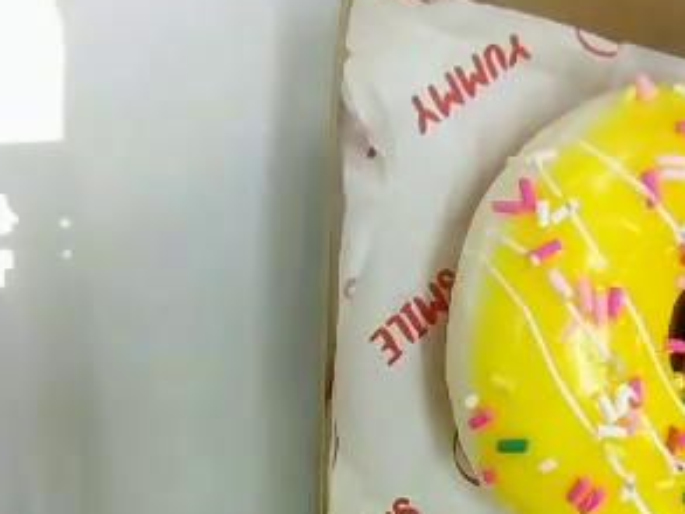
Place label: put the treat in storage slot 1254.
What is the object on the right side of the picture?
A donut with yellow icing

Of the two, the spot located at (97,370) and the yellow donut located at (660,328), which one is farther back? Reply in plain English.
The spot located at (97,370).

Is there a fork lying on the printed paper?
No

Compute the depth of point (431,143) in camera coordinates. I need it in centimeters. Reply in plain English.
Roughly 14 cm from the viewpoint.

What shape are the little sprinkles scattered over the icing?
Mostly short rods

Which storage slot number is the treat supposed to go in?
The treat should go in storage slot 1254.

